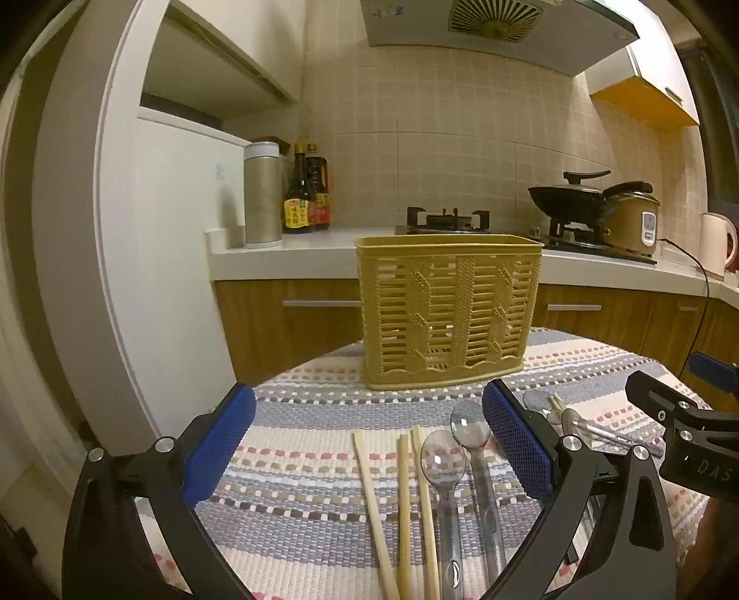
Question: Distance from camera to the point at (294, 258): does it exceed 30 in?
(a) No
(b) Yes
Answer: a

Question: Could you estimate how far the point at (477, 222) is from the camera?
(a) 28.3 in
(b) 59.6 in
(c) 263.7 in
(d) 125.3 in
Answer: a

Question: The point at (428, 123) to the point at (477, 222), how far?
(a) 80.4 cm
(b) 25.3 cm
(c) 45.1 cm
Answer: c

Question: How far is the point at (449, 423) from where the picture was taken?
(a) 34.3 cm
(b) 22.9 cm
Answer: b

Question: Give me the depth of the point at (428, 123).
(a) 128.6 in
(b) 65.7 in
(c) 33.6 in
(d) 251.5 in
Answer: c

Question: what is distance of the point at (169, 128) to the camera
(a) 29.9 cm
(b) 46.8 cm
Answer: a

